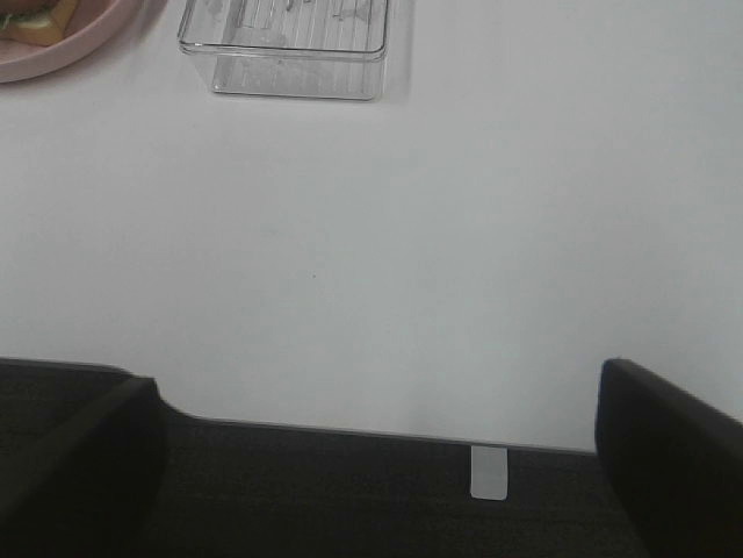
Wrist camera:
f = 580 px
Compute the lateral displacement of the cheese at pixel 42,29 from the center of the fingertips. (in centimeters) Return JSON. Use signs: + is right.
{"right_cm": -22.6}
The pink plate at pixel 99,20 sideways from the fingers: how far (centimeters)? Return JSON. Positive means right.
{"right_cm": -18.2}
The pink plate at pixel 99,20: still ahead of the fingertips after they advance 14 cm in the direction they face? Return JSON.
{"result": true}
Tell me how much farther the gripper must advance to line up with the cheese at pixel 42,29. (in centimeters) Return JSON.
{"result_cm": 34.8}
